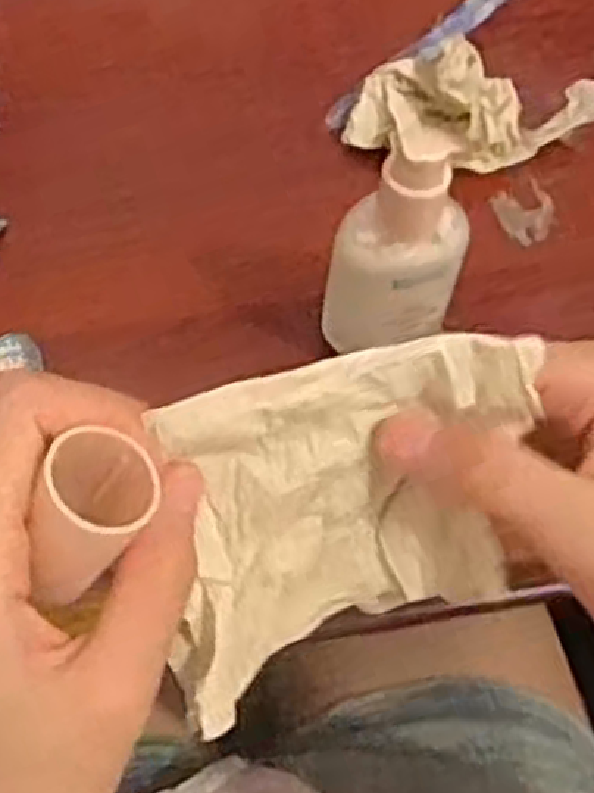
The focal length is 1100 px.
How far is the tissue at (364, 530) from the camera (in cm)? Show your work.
Edges: (222, 386), (222, 735)
True span ≈ 8.2 cm
Span in pixels = 735 - 386 = 349 px
Depth = focal length × true span / span in pixels = 1100 × 8.2 / 349 = 25.8 cm
